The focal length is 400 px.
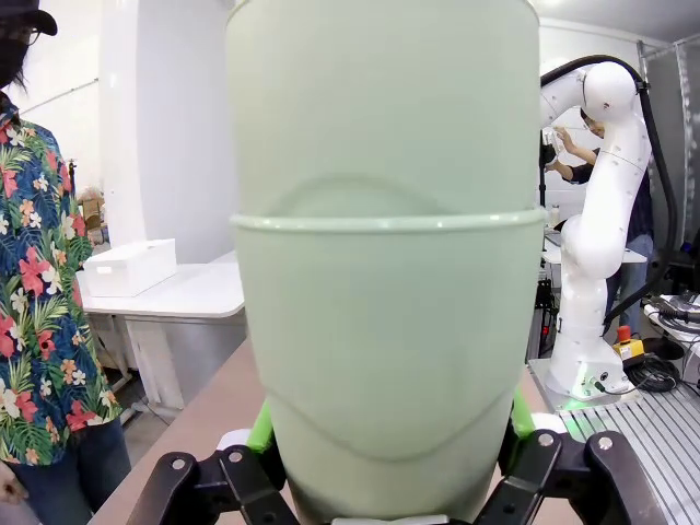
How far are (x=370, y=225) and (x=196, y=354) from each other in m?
2.406

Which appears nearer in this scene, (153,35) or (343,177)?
(343,177)

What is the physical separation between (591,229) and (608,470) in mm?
762

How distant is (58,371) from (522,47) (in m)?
0.748

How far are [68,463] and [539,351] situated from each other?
2.344m

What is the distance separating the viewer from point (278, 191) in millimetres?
67

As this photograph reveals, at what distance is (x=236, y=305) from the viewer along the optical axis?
1.169 meters

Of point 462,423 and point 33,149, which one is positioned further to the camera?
point 33,149

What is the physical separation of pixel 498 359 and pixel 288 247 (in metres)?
0.047

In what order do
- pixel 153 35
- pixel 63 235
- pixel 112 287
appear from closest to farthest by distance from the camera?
pixel 63 235 < pixel 112 287 < pixel 153 35

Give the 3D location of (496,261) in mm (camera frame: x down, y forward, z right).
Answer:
(-2, 68, 25)

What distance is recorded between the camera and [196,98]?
90.73 inches

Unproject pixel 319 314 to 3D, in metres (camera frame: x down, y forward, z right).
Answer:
(0.008, 0.070, -0.006)

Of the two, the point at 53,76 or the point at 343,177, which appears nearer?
the point at 343,177

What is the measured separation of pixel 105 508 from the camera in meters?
0.378

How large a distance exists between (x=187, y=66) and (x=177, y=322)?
5.929ft

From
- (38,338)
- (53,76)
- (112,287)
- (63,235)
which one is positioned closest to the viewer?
(38,338)

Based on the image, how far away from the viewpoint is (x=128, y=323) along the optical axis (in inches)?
78.36

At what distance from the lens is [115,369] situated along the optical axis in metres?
2.504

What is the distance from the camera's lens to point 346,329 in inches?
2.74

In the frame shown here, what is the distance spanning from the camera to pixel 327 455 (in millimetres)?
82

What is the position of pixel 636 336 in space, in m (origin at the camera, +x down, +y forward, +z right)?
(0.180, 0.903, 0.793)

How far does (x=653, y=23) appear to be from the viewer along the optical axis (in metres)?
2.609
